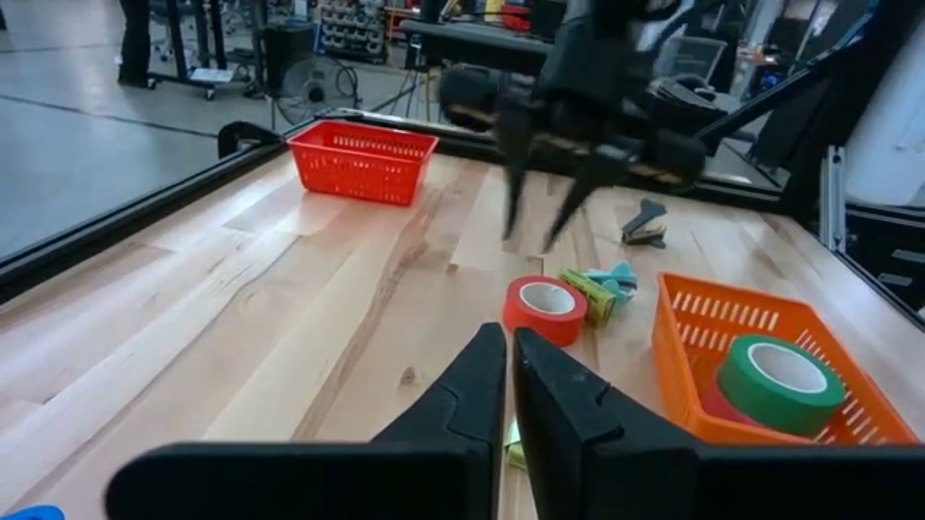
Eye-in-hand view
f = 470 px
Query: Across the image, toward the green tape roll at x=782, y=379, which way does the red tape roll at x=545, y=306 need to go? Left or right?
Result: right
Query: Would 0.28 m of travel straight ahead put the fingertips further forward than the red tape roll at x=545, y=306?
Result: yes
